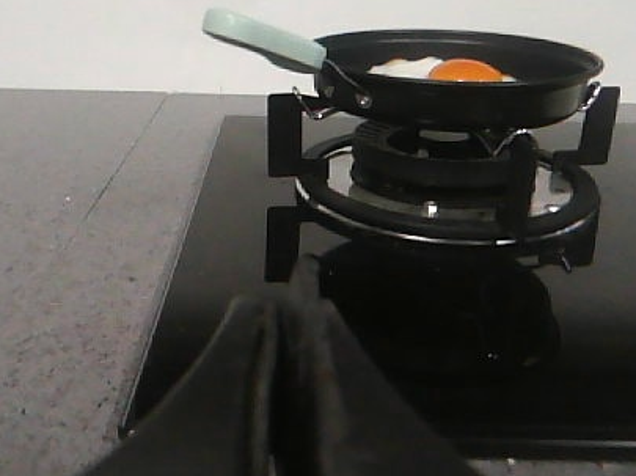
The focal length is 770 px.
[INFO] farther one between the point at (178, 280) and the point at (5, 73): point at (5, 73)
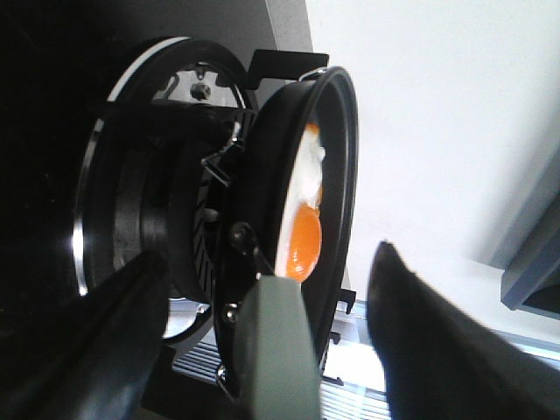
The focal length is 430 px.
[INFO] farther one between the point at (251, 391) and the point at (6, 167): point at (6, 167)
